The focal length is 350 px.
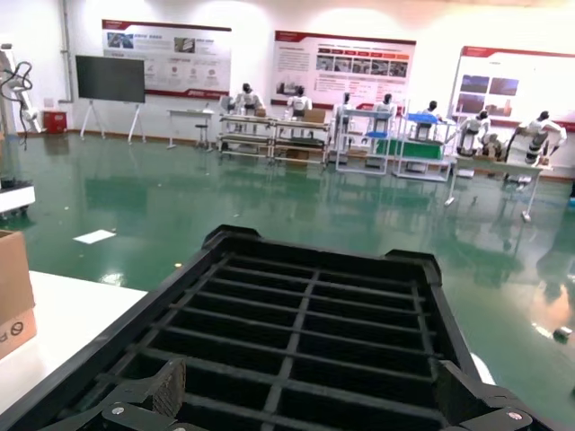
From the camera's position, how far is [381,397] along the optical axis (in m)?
0.324

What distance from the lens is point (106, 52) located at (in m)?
6.218

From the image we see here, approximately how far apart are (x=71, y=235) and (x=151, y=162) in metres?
2.859

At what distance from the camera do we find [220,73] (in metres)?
6.123

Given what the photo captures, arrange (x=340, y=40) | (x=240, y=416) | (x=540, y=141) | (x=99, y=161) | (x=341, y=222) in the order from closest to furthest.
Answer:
(x=240, y=416), (x=341, y=222), (x=540, y=141), (x=99, y=161), (x=340, y=40)

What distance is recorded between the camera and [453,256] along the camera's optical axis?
3.008 m

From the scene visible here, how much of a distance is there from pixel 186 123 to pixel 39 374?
641.3 centimetres

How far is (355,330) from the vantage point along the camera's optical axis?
399 millimetres

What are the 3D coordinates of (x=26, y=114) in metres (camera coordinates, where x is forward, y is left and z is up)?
(2.733, 2.065, 0.813)

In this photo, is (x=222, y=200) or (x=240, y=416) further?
(x=222, y=200)

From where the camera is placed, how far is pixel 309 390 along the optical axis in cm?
30.5

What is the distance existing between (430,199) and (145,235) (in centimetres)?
363.8

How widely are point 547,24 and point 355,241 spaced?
5107mm

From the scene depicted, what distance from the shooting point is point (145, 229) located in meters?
2.908

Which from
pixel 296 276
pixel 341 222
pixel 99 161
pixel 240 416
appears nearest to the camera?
pixel 240 416

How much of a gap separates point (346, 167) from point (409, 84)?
1.685 metres

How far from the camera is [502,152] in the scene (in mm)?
4054

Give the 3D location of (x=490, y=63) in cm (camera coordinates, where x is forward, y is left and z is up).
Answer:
(543.4, -314.5, 241.6)

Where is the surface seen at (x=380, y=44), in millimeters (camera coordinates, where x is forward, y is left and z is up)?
(5699, -1484, 2830)

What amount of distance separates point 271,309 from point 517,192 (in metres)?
6.338

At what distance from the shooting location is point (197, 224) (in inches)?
123.20

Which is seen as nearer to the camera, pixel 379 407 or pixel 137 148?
pixel 379 407

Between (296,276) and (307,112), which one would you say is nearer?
(296,276)
